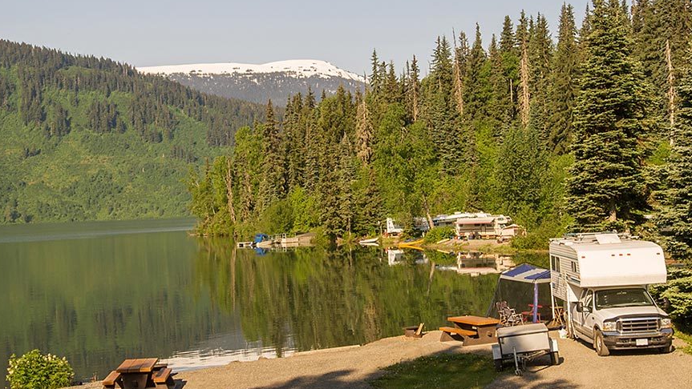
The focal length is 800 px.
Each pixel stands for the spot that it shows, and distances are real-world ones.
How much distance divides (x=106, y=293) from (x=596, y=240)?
162 ft

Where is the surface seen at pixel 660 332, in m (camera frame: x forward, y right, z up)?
(22.06, 8.63, -3.80)

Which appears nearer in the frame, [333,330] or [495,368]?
[495,368]

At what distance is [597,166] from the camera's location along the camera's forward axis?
119 ft

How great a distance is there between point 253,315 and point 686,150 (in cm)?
2990

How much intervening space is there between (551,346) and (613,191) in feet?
54.0

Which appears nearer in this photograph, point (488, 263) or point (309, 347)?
point (309, 347)

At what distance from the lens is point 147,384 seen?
21331 mm

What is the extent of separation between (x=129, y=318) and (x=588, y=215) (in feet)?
99.1

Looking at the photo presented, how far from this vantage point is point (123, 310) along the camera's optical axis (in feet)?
183

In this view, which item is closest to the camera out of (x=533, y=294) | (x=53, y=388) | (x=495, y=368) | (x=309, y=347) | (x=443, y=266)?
(x=495, y=368)

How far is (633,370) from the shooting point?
20700 mm

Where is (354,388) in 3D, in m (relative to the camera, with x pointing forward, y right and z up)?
(20.81, 0.21, -5.04)

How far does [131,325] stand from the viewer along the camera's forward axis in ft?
162

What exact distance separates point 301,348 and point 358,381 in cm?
1621

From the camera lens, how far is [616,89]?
36.5 meters

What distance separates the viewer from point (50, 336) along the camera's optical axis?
46165mm

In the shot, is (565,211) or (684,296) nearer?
(684,296)

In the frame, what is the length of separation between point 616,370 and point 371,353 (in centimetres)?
885

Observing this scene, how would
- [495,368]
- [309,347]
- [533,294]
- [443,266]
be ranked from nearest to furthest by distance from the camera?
[495,368], [533,294], [309,347], [443,266]

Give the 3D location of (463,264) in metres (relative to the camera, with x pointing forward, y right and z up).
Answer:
(70.43, 10.34, -6.15)

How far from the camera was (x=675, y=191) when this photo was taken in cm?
2670

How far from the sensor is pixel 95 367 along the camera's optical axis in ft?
121
